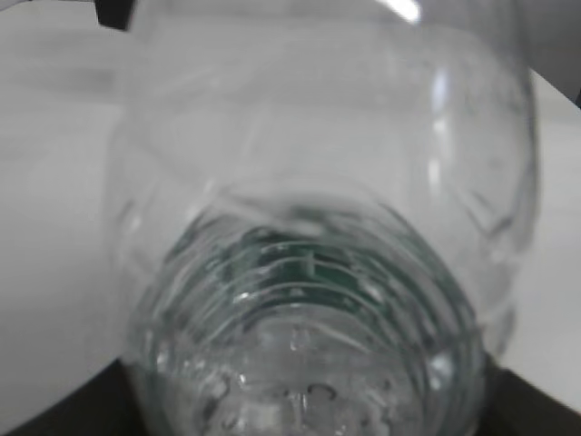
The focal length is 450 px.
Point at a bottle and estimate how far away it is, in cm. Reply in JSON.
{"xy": [323, 177], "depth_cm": 28.2}
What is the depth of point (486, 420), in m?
0.073
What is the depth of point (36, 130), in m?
0.309
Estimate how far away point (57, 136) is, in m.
0.304
